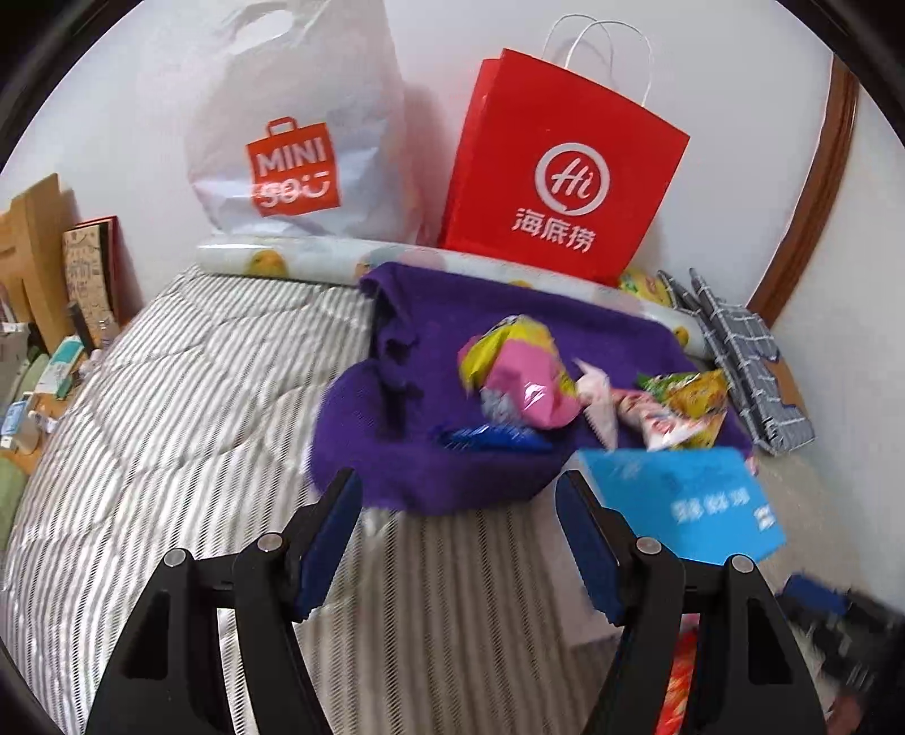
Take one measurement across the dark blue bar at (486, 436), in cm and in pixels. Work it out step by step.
Physical size ≈ 5.2 cm
Opposite edges: (442, 434), (548, 441)
Size in the image = √((548 - 442)² + (441 - 434)²) = 106 px
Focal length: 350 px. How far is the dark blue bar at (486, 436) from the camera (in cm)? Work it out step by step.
Distance = focal length · physical size / size in the image = 350 · 5.2 / 106 = 17.2 cm
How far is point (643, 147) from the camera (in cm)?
27.6
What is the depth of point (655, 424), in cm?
19.0
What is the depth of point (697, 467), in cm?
15.8
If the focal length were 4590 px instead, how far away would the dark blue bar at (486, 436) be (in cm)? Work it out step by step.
Distance = focal length · physical size / size in the image = 4590 · 5.2 / 106 = 225.2 cm
